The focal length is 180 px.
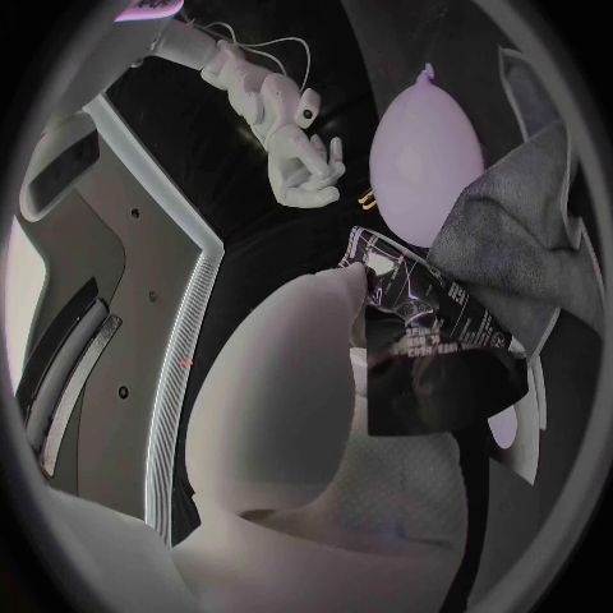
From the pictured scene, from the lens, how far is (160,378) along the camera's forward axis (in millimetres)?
966

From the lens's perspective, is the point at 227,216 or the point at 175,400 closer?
the point at 175,400

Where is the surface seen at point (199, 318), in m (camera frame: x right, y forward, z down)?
(-0.923, 1.310, 0.082)

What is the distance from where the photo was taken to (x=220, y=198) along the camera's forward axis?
1.303 m

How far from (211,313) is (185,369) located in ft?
1.410

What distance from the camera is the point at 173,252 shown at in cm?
114.7

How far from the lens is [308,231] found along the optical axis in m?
1.098

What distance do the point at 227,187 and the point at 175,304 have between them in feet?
2.888

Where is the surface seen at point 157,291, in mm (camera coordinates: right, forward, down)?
(-1141, 1025, -90)

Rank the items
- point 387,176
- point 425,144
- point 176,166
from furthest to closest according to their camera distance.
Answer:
point 176,166 → point 387,176 → point 425,144

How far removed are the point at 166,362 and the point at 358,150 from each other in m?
1.889

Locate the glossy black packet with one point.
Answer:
[428, 337]

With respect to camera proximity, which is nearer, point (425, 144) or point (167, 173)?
point (425, 144)

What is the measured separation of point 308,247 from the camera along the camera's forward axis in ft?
3.423

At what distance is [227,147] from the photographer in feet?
3.244

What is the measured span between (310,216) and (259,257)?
451mm

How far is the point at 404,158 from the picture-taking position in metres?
0.151

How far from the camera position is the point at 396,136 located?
147 millimetres
